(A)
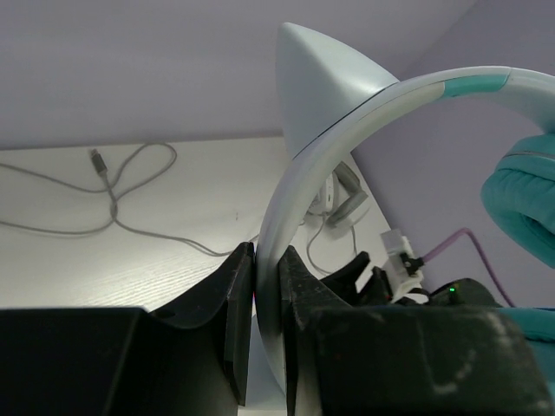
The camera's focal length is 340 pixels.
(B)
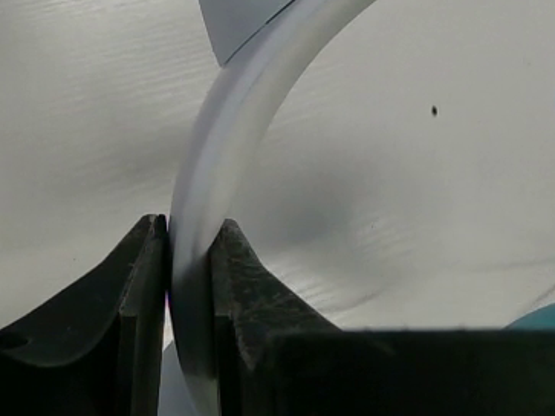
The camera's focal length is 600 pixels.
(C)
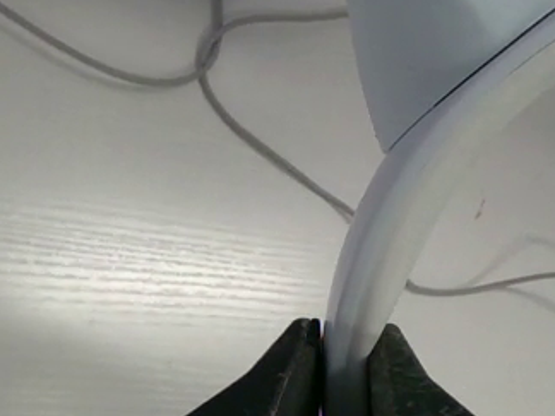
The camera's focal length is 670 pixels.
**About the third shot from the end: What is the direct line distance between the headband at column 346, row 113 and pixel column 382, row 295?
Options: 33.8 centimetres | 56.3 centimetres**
33.8 centimetres

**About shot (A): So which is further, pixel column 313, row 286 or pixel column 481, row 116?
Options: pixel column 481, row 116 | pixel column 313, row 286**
pixel column 481, row 116

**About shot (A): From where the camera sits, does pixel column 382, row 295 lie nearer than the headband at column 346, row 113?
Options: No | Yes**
No

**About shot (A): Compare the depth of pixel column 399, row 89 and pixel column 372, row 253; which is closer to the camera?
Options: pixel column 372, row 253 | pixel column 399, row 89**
pixel column 399, row 89

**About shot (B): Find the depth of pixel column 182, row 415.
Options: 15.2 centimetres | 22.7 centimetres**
15.2 centimetres

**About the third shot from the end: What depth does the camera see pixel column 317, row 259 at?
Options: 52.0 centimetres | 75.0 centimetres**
75.0 centimetres

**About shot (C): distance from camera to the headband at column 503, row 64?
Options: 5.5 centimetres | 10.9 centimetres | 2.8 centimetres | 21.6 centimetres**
10.9 centimetres

